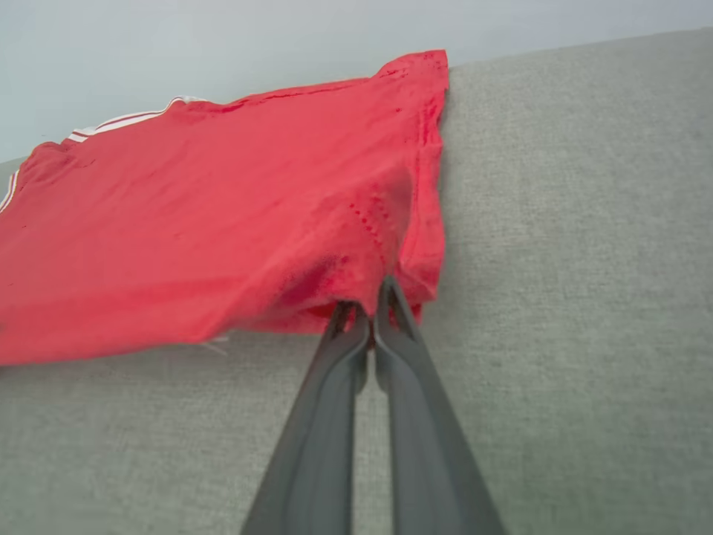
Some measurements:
Work out how much farther the point at [583, 93] lies from the camera than the point at [145, 419] does. [centimetres] A rough figure will do. Spell it out.
six centimetres
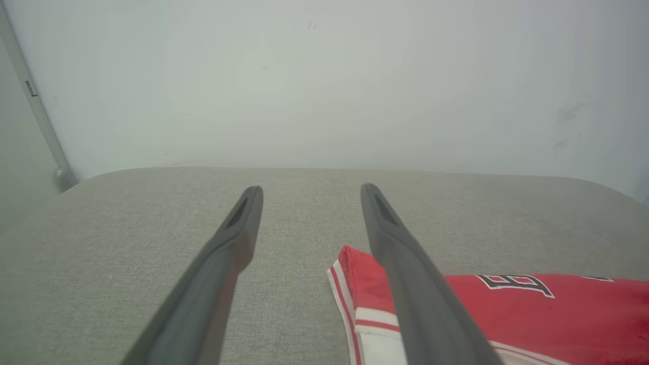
Work out how much farther the point at [455, 111] lies from the camera than the point at [575, 308] does. [centimetres] A rough figure will do. Spell it out.
forty-three centimetres
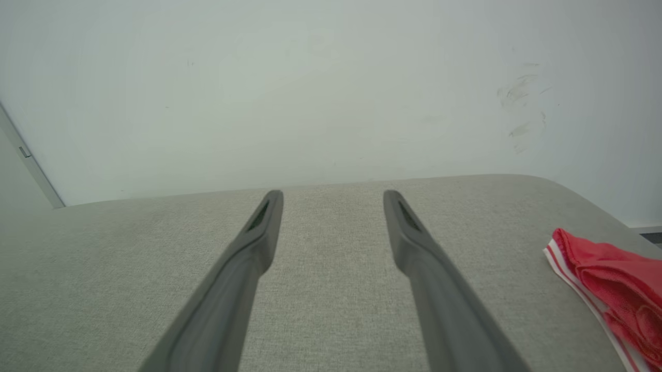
Work out how much farther the point at [283, 69] lies from the camera than the point at [288, 326] does. [centimetres] A rough figure will do. Spell it out.
thirty-six centimetres
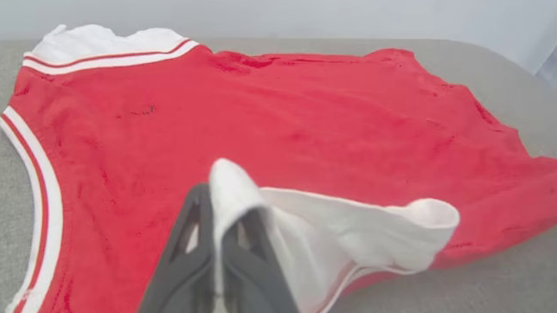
Work out how much farther the point at [295, 115] lies from the camera than the point at [28, 143] does. [centimetres] A rough figure will do. Spell it out.
eleven centimetres
